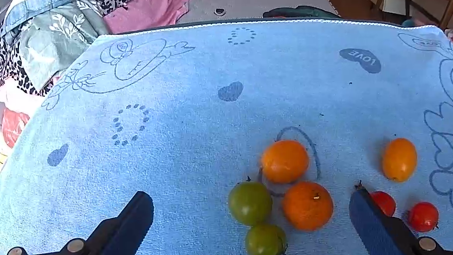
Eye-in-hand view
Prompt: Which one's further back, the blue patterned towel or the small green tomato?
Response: The blue patterned towel.

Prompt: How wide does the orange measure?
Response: Around 37 mm.

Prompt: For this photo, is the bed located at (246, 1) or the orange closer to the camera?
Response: The orange.

